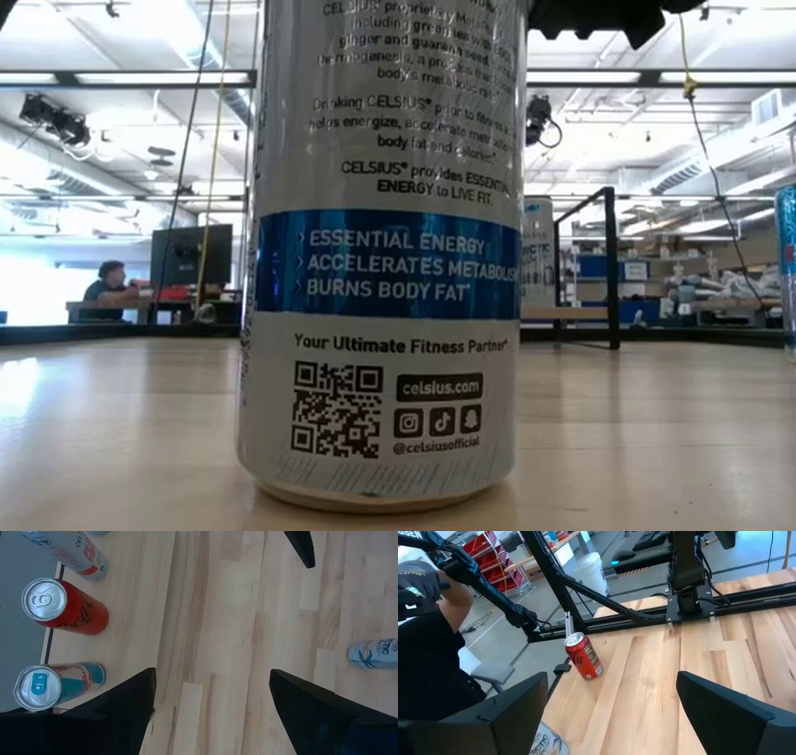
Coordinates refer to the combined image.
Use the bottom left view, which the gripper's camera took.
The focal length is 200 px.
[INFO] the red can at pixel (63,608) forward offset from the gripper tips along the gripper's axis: 0.151 meters
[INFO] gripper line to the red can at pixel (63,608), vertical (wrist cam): up by 0.013 meters
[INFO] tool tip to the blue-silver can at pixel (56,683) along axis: 0.106 meters
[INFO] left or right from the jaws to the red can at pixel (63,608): left
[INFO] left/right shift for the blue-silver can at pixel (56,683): left by 0.178 meters
